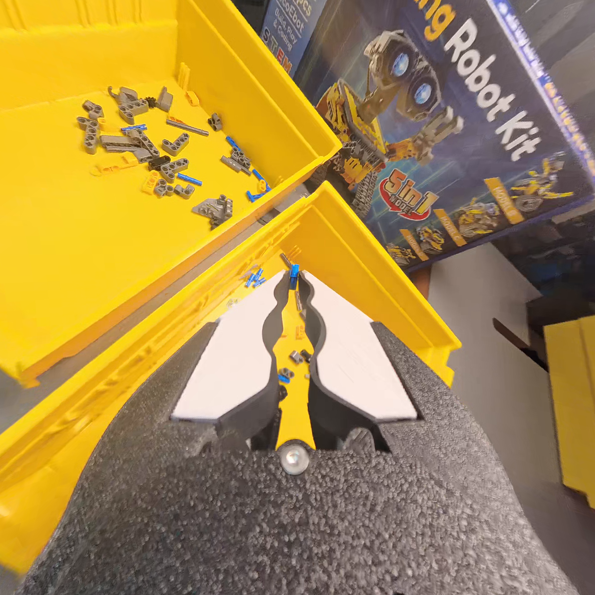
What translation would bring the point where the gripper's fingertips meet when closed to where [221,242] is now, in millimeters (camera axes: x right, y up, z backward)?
(-60, 29, -44)

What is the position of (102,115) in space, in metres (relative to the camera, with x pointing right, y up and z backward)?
(-0.183, 0.170, -0.233)

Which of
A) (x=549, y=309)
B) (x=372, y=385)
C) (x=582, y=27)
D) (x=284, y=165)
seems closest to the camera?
(x=372, y=385)

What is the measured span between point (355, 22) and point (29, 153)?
0.943 ft

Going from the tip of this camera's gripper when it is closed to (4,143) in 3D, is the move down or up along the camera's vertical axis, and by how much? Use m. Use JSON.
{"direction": "up", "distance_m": 0.105}

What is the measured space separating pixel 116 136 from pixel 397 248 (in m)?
0.312

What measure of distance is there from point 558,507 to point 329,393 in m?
0.516

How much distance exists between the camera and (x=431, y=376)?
75mm

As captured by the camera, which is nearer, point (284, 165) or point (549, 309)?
point (284, 165)

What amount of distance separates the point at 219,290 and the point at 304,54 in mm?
251

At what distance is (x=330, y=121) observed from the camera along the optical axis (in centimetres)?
27.0

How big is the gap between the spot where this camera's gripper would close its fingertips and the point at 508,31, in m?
0.213

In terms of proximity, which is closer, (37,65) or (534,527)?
(37,65)

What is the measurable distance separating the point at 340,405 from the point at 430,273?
0.318 metres

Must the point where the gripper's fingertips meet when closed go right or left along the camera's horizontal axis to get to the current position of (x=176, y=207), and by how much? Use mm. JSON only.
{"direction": "left", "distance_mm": 120}

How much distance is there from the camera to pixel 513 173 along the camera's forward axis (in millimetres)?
200

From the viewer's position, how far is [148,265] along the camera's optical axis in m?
0.223

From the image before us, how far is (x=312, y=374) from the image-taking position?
7.5 centimetres

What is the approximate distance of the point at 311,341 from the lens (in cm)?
12.0

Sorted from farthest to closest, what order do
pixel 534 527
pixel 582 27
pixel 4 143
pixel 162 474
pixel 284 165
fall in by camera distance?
1. pixel 534 527
2. pixel 284 165
3. pixel 4 143
4. pixel 582 27
5. pixel 162 474

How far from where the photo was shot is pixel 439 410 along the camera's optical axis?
0.213ft

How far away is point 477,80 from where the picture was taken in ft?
0.604

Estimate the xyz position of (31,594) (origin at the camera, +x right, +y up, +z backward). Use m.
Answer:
(-0.042, -0.046, -0.039)

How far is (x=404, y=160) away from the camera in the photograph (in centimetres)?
24.4

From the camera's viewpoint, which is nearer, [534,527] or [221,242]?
[221,242]

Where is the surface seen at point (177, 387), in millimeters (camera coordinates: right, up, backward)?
(-34, -25, -70)

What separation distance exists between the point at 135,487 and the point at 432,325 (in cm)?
26.5
